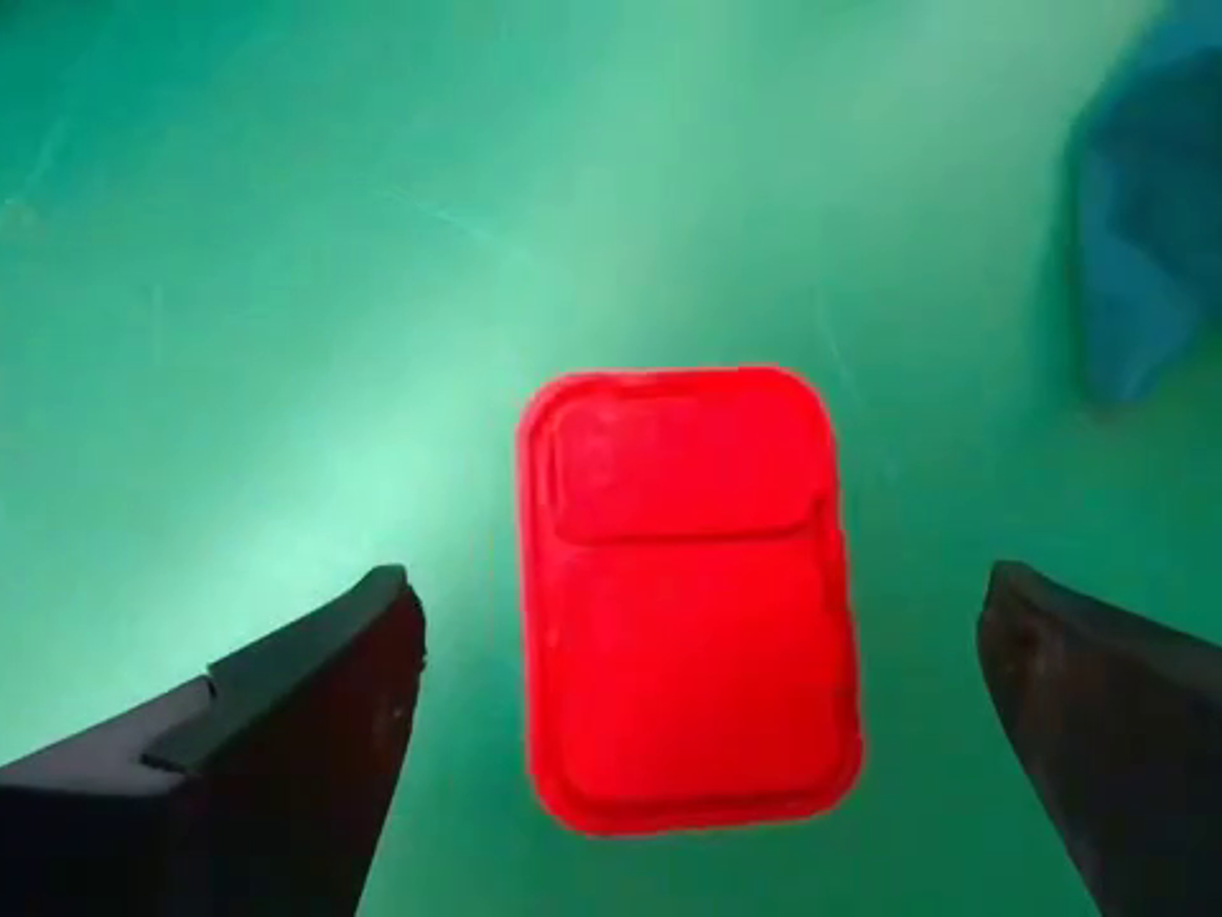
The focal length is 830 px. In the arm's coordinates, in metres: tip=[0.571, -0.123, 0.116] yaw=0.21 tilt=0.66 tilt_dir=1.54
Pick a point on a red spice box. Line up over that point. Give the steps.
Red spice box: at (693, 671)
Spot straight below the gripper: (687, 614)
Error right in the image ~ 0.001 m
Error up in the image ~ -0.007 m
Image right, in the arm's axes = (cos(yaw), sin(yaw)) = (cos(0.21), sin(0.21)) = (0.978, 0.208)
Image up, in the arm's axes = (-sin(yaw), cos(yaw)) = (-0.208, 0.978)
Move = error right * image right + error up * image up = 0.001 * (0.978, 0.208) + (-0.007) * (-0.208, 0.978) = (0.002, -0.007) m
Target = tip + move = (0.571, -0.123) + (0.002, -0.007) = (0.573, -0.130) m
Length of the move = sqrt(0.002**2 + (-0.007)**2) = 0.007 m
Already lined up (within 0.02 m)? 0.007 < 0.02, so yes
